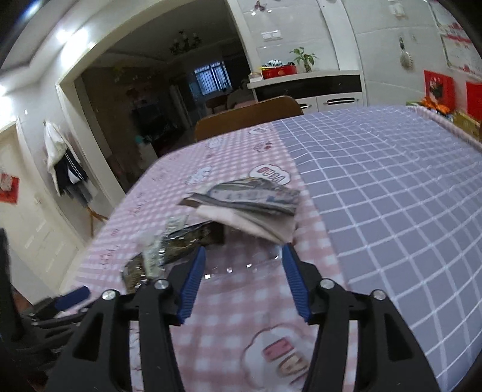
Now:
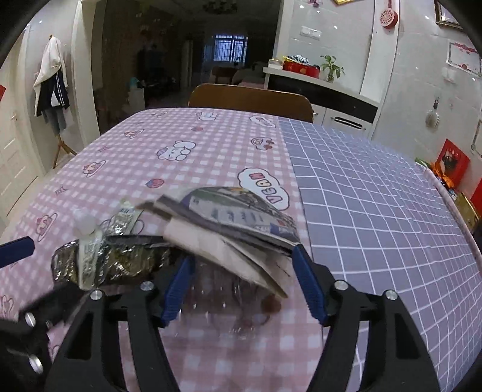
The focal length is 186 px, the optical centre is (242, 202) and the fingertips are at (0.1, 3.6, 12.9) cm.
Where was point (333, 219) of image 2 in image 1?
[327, 175]
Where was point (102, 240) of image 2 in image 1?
[161, 242]
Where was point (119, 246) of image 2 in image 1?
[175, 237]
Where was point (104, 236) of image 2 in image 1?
[162, 239]
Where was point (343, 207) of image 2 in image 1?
[336, 164]
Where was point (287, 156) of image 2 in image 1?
[284, 148]
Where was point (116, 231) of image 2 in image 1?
[170, 232]
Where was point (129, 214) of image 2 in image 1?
[177, 221]
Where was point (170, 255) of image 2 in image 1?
[209, 228]
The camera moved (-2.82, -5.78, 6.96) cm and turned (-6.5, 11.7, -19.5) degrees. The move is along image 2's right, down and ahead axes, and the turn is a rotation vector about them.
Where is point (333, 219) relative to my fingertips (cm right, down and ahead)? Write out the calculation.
Match in image 1: (327, 175)
Lens distortion: small
Corrected for the turn = (327, 175) rotated by (6.5, -11.7, 19.5) degrees = (293, 178)
Shift in y = 178 − 219 = -41 px
Pixels from centre = 178 − 202 = -24 px
Depth = (focal length × move down − pixels from centre × move ahead) ÷ shift = (186 × (-5.78) − (-24) × 6.96) ÷ (-41) = (-1075.08 − (-167.04)) ÷ (-41) = -908.04 ÷ (-41) = 22.1 cm
Right of the camera ≈ 11.7 cm
Down from the camera ≈ 2.2 cm
From the fingertips = (right, down, depth) − fingertips = (11.7, 2.2, 22.1) − (0.1, 3.6, 12.9) = (11.6, -1.4, 9.2) cm
Between the fingers? no
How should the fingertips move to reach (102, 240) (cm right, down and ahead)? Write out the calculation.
Match in image 1: (161, 242)
Lens distortion: too large to triangulate
Depth ≈ 15.3 cm
Right of the camera ≈ -15.0 cm
Down from the camera ≈ 4.1 cm
From the fingertips = (right, down, depth) − fingertips = (-15.0, 4.1, 15.3) − (0.1, 3.6, 12.9) = (-15.1, 0.5, 2.4) cm
Between the fingers? no
